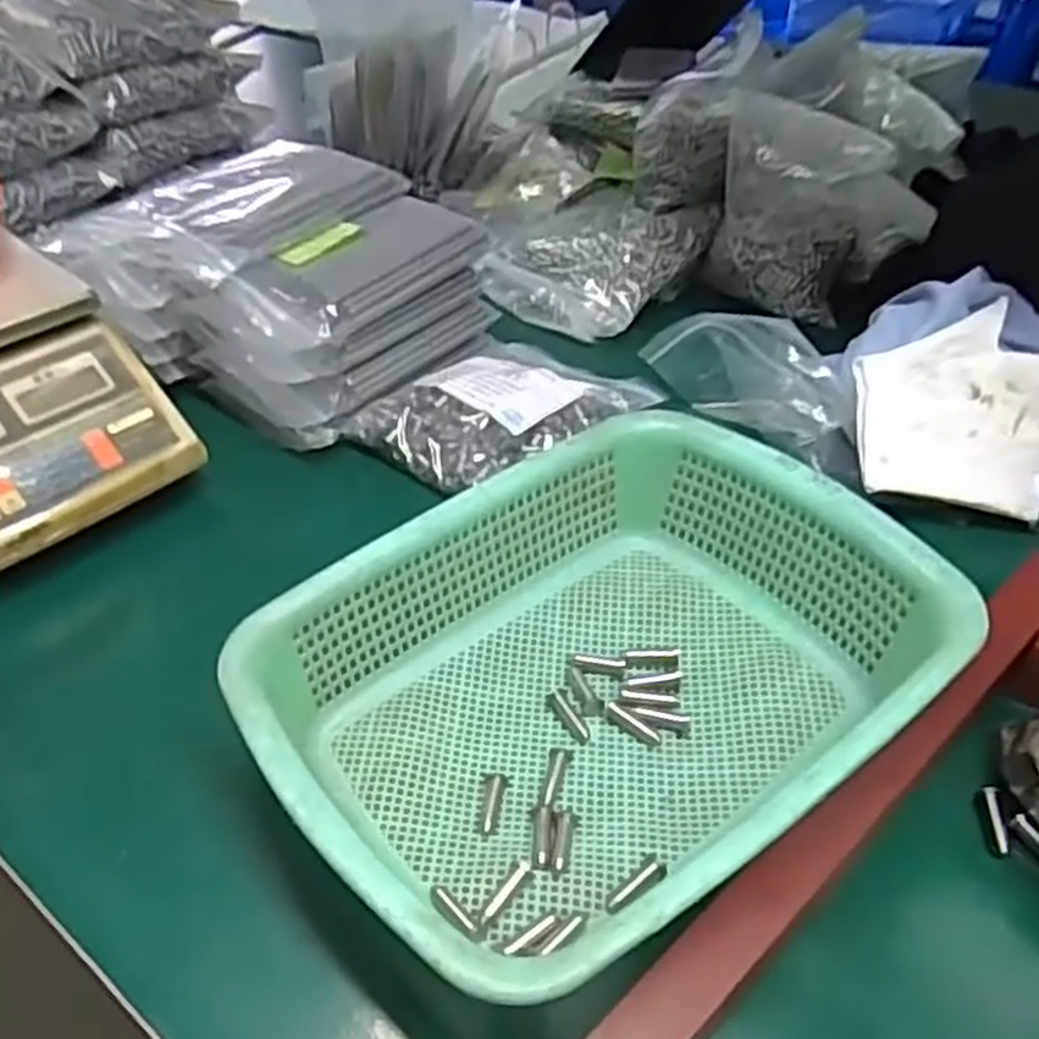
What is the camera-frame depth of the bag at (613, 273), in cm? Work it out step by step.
Opposite edges: (495, 306), (720, 212)
Real size parallel to the image plane ≈ 20.3 cm
Apparent size = √((720 − 495)² + (306 − 212)²) = 244 px
Focal length ≈ 890 px
Distance = focal length × real size / apparent size = 890 × 20.3 / 244 = 74.0 cm
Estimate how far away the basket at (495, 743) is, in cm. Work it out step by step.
Opposite edges: (339, 880), (853, 492)
Real size parallel to the image plane ≈ 30.1 cm
Apparent size = √((853 − 339)² + (880 − 492)²) = 644 px
Distance = focal length × real size / apparent size = 890 × 30.1 / 644 = 41.6 cm
